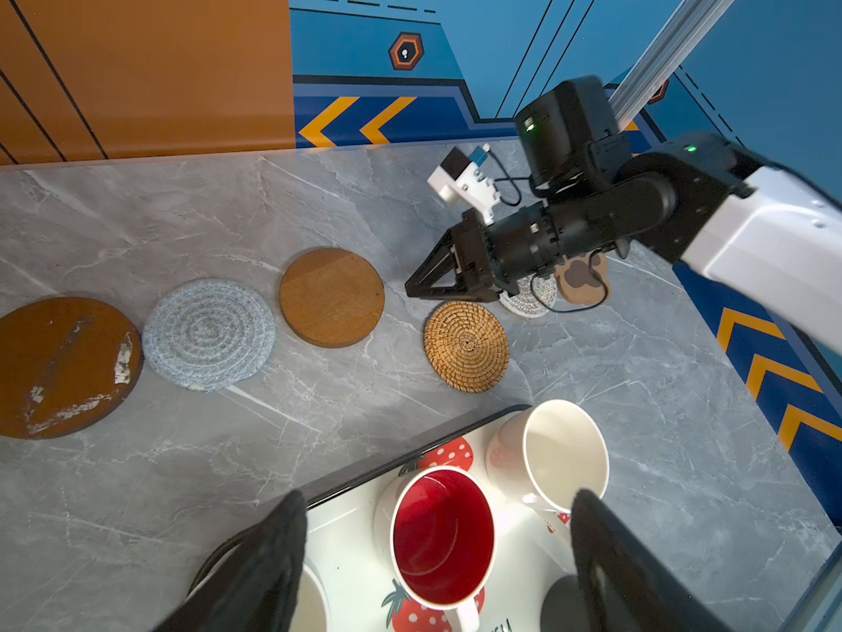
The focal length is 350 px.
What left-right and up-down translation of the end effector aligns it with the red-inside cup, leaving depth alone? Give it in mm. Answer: 6 mm right, then 226 mm down
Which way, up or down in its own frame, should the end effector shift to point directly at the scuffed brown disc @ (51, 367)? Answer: down
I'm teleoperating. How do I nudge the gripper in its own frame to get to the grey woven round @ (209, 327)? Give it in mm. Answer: 216 mm left, then 77 mm down, then 235 mm forward
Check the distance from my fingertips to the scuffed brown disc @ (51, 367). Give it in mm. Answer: about 364 mm
